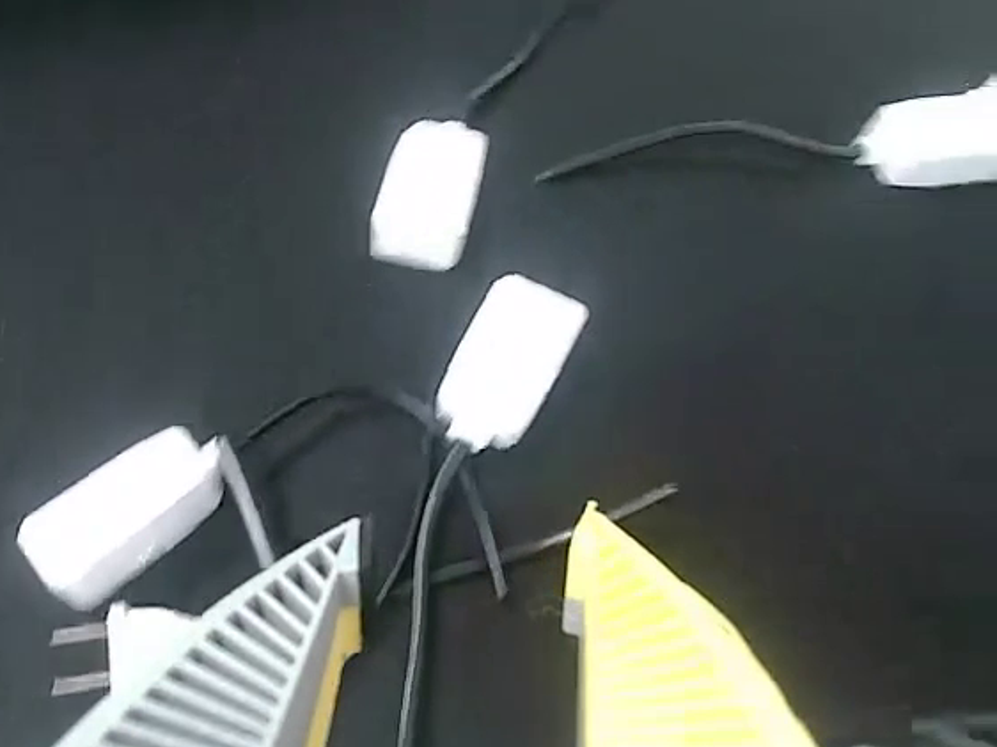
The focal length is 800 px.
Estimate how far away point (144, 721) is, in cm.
8.8
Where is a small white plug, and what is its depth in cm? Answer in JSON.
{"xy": [431, 181], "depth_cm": 27.1}
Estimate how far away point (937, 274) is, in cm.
29.7
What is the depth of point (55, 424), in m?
0.25
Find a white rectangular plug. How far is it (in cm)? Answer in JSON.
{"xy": [112, 524], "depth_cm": 21.4}
